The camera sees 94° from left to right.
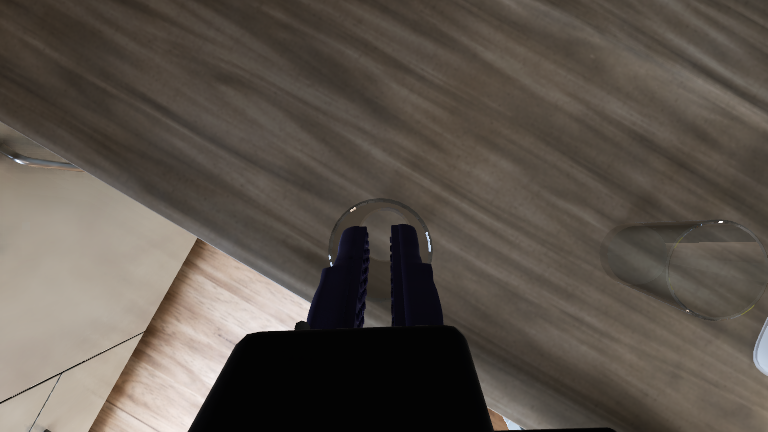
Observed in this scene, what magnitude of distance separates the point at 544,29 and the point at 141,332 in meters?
1.331

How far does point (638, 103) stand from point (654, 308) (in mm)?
202

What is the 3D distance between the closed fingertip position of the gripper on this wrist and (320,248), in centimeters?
20.8

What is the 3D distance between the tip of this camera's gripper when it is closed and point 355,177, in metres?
0.203

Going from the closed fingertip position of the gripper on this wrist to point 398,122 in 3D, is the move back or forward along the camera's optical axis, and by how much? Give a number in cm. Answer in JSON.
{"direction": "forward", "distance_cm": 19.2}

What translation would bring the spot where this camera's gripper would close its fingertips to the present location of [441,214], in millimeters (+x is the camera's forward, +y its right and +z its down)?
(193, 59, -13)

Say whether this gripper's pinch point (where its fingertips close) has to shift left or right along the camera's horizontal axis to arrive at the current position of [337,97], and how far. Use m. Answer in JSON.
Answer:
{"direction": "left", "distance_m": 0.045}

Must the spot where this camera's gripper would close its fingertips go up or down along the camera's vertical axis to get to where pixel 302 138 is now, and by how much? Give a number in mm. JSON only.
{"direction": "up", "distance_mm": 90}

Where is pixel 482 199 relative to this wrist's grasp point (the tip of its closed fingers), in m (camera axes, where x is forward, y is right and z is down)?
(0.192, 0.100, -0.028)

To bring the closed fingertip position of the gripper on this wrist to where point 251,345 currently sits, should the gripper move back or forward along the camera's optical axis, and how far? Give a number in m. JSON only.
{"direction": "back", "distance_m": 0.121}

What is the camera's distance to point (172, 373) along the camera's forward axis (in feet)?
4.311

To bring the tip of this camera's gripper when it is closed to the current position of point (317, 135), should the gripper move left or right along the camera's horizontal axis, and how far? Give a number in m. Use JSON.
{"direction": "left", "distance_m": 0.065}

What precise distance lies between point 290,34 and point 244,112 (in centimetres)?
9.0

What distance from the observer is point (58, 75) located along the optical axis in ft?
1.208

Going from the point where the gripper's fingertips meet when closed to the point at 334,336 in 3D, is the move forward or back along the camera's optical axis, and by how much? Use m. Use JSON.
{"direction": "back", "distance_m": 0.121}

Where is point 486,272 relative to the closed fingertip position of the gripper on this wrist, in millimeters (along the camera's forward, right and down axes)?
(193, 104, 44)

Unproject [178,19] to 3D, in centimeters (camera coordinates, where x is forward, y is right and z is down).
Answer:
(36.4, -20.6, -19.7)

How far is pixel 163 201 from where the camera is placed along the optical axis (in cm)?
36.8

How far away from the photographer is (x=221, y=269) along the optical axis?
4.271 ft

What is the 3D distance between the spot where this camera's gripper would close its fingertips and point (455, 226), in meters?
0.207
